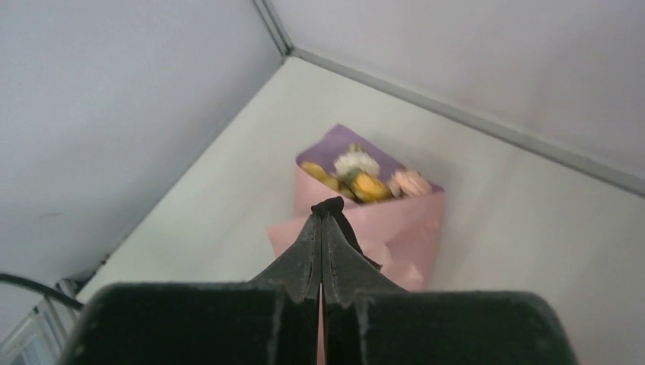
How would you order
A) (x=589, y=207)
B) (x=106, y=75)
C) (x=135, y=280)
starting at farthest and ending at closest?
(x=135, y=280) → (x=106, y=75) → (x=589, y=207)

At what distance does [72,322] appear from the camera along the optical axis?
630mm

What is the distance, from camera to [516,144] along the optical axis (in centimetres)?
52.8

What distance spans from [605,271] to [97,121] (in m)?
0.832

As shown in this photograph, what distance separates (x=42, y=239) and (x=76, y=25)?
40.8cm

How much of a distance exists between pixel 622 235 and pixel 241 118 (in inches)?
27.40

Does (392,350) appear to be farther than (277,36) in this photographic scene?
No

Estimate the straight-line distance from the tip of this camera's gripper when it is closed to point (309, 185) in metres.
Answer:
0.354

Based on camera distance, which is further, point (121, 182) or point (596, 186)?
point (121, 182)

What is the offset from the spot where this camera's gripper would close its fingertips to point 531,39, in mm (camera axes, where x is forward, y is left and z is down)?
(245, -252, -190)

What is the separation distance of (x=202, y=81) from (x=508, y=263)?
0.673 m

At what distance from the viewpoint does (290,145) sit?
66.2cm

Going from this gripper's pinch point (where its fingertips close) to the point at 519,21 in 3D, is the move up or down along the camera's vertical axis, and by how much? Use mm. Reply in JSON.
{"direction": "up", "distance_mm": 209}

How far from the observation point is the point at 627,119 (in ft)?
1.303

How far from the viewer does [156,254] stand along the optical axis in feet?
2.118

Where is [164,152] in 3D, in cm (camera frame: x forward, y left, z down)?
(73.0, 35.9, -6.8)

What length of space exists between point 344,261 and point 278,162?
574 millimetres

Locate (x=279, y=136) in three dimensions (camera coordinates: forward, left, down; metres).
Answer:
(0.683, 0.095, -0.096)

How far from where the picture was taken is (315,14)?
25.12 inches

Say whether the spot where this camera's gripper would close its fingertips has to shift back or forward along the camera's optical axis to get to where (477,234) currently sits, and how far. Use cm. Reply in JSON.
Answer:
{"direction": "forward", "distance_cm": 33.2}

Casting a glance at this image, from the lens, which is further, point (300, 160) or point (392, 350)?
point (300, 160)

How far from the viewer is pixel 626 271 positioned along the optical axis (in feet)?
1.348

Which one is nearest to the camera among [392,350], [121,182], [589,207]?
[392,350]

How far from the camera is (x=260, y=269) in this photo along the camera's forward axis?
561mm

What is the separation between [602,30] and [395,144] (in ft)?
1.028

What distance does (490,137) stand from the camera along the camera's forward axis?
1.791 feet

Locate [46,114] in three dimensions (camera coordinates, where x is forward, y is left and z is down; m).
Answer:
(0.538, 0.462, -0.113)
